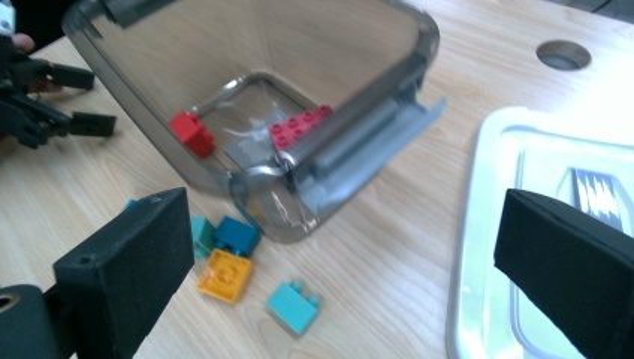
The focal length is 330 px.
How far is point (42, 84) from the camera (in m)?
0.356
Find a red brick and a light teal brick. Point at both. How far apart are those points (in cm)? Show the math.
Red brick: pixel (193, 133), depth ~ 28.6 cm
Light teal brick: pixel (295, 307), depth ~ 21.7 cm
Difference in the image plane ~ 15.7 cm
Depth difference = 28.6 - 21.7 = 6.9 cm
Straight-line distance = sqrt(difference in the image plane**2 + depth difference**2) = sqrt(15.7**2 + 6.9**2) = 17.1 cm
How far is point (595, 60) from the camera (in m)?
0.324
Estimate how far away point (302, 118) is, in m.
0.305
